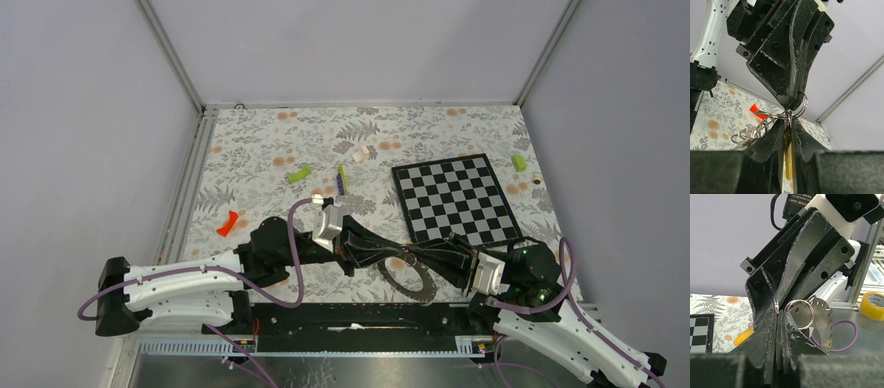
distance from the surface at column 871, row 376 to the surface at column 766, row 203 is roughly 66.9 cm
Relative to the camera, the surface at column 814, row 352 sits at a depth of 8.0 cm.
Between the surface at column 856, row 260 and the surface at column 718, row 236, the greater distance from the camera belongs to the surface at column 718, row 236.
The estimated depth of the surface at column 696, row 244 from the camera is 69.1 cm.
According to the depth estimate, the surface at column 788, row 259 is 18.5 cm from the camera.
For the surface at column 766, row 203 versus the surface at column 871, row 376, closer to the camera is the surface at column 871, row 376.
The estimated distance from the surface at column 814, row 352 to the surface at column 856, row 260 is 51.2 cm.
